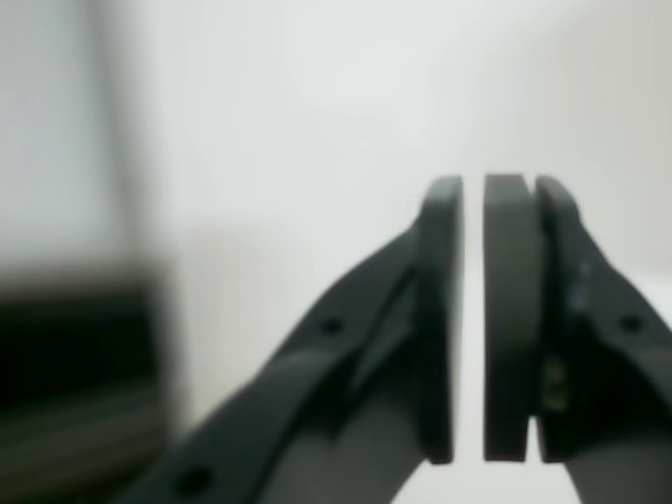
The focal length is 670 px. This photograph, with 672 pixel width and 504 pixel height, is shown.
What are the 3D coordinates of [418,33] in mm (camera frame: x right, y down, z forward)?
(31, -81, 248)

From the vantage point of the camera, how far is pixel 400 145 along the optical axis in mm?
255

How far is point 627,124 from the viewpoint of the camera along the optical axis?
192 millimetres

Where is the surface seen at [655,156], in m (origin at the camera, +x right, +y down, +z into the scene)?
(0.096, -0.029, 0.186)

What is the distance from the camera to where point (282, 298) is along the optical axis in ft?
0.986

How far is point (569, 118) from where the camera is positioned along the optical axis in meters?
0.206

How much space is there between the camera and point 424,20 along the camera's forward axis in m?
0.245

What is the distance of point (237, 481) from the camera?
0.065m

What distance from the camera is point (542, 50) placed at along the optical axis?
0.698 ft

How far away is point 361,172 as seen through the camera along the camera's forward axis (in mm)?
268

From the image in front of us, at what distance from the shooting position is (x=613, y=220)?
19.6cm
